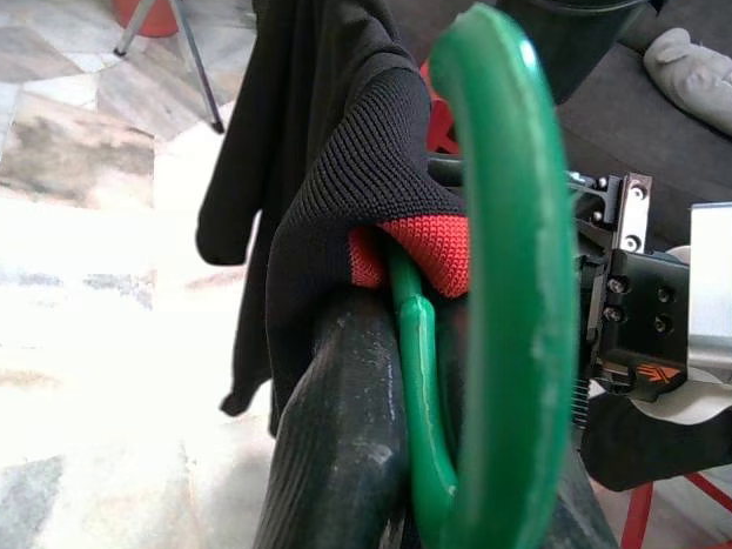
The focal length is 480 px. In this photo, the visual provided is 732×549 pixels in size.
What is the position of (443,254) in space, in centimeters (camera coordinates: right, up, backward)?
(1.1, 0.3, -7.0)

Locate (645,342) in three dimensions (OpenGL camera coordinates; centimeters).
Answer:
(8.8, -2.1, -14.8)

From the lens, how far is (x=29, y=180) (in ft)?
3.181

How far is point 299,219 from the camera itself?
7.7cm

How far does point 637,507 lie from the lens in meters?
0.842

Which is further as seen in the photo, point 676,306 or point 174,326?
point 174,326

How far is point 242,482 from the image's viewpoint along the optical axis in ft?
2.592

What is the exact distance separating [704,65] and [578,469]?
132.7 cm

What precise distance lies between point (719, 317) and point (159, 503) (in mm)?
802

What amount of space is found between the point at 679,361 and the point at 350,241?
125 mm

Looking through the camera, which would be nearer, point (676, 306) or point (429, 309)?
point (429, 309)

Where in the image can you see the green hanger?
(505, 287)

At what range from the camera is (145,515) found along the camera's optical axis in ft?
2.329

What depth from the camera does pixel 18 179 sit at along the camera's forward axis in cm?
96.3

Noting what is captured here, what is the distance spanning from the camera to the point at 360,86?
0.388 ft

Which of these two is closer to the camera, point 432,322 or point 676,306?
point 432,322

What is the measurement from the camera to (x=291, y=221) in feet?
0.258

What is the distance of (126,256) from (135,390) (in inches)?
11.16
